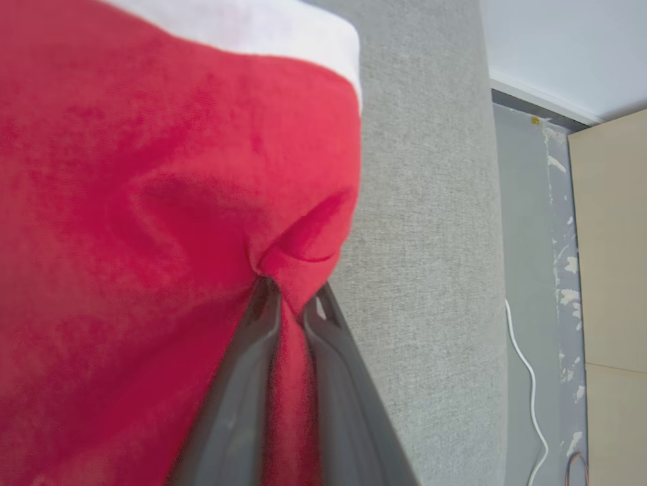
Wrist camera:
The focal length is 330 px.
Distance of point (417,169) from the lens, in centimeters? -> Depth: 18.7 cm.
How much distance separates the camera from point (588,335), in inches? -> I'd say 30.8 in.
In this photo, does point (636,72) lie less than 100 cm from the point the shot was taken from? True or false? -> True.
